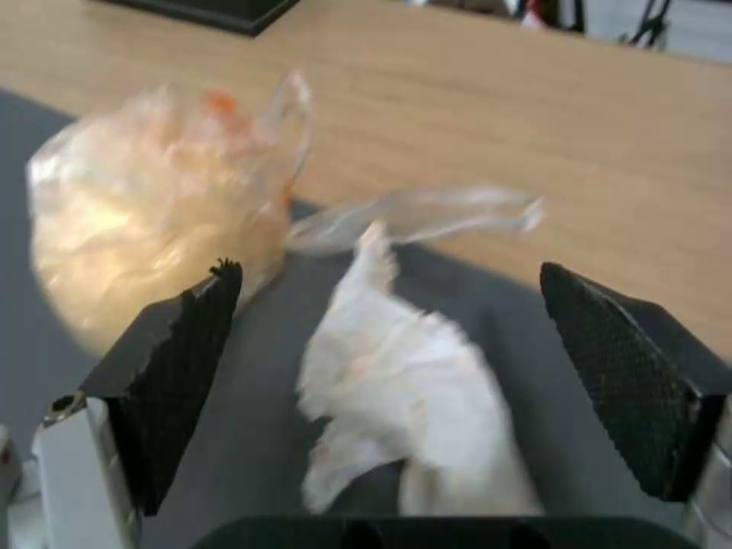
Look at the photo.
- distance camera to pixel (338, 497): 112 millimetres.
- depth difference (pixel (537, 187) farther than pixel (309, 498)): 84 millimetres.
- farther object (pixel (596, 440) | pixel (566, 152)): Pixel (566, 152).
- distance from camera to pixel (309, 449): 120 millimetres.
- estimated 3D distance, pixel (554, 445) to pixel (309, 498): 80 millimetres.
